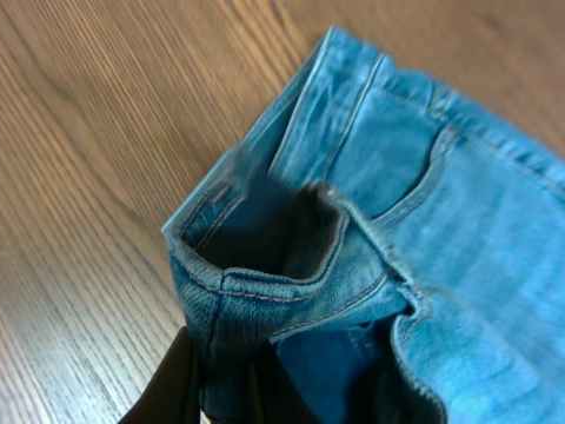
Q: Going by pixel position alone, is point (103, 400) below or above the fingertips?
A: Below.
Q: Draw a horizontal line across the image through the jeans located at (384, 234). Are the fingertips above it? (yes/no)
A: No.
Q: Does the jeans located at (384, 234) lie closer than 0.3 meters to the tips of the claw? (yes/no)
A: Yes.
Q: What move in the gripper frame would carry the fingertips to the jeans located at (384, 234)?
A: 0.103 meters to the right, then 0.050 meters down, then 0.146 meters forward.
